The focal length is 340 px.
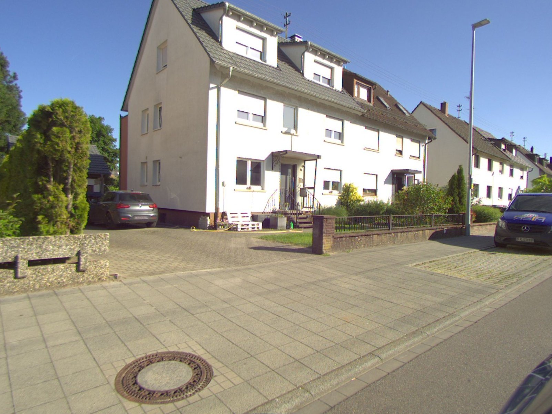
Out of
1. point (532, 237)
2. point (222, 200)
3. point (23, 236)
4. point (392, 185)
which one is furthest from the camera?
point (392, 185)

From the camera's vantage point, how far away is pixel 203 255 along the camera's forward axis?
7.64 metres

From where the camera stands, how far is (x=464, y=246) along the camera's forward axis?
35.9 ft

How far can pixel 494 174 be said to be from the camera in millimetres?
35834

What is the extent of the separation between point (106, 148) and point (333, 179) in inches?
972

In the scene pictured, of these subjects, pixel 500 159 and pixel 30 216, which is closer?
pixel 30 216

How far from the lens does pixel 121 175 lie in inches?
890

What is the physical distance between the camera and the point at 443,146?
3336 cm

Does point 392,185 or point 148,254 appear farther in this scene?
point 392,185

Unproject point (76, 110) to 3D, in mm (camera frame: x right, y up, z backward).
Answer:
(-3014, 1397, -5058)

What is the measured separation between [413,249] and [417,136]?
666 inches

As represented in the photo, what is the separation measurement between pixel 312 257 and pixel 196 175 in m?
7.34

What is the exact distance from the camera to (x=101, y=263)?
6066mm

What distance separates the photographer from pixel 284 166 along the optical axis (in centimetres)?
1606

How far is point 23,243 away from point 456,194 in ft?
54.4

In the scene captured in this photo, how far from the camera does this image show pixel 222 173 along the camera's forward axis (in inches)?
534

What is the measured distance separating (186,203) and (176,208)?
1.42 metres

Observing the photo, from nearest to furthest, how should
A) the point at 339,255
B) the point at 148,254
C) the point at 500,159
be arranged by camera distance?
the point at 148,254 → the point at 339,255 → the point at 500,159

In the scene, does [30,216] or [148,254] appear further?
[148,254]

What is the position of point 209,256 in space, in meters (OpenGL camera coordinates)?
(-1.49, -1.06, -7.65)

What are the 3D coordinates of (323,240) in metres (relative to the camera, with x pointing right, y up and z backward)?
(1.18, -0.81, -8.61)

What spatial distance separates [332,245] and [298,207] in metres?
7.62

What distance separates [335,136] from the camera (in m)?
19.3
